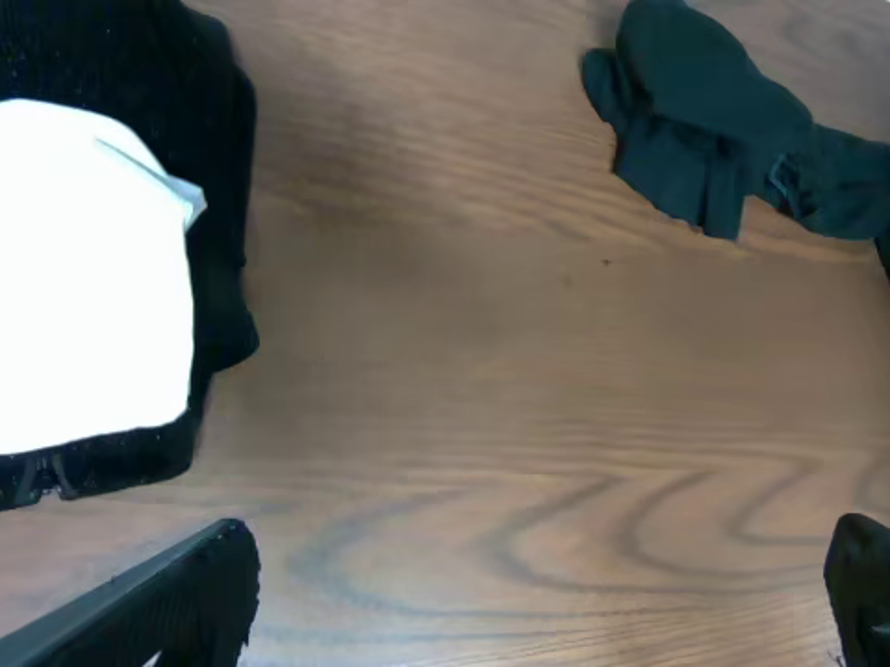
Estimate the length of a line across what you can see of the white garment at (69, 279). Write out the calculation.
Physical size ≈ 14.5 cm
Edge pixels: (69, 108), (69, 440)
Apparent size = 440 − 108 = 332 px
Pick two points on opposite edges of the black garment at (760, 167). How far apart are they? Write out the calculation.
Physical size ≈ 30.4 cm
Edge pixels: (596, 50), (859, 238)
Apparent size = √((859 − 596)² + (238 − 50)²) = 323 px
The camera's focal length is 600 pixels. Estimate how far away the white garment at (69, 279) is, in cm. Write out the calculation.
Distance = focal length × physical size / apparent size = 600 × 14.5 / 332 = 26.2 cm
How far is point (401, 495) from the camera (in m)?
0.37
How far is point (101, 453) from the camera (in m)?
0.29
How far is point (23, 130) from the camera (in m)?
0.25
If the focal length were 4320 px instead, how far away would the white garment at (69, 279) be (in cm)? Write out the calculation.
Distance = focal length × physical size / apparent size = 4320 × 14.5 / 332 = 188.7 cm
